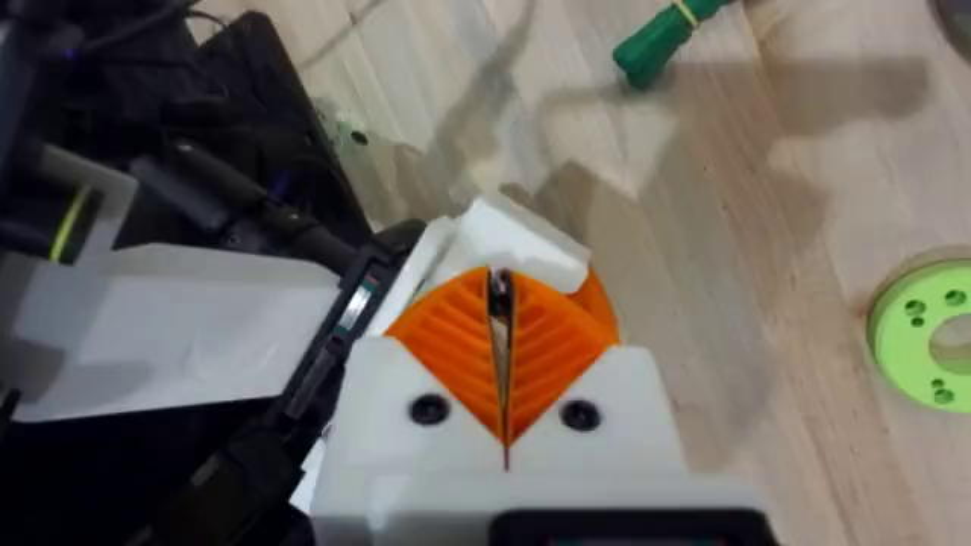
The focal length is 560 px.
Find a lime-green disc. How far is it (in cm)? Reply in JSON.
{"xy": [929, 296], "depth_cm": 30.9}
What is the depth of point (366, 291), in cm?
21.5
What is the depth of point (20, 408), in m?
0.16
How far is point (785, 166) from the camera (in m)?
0.33
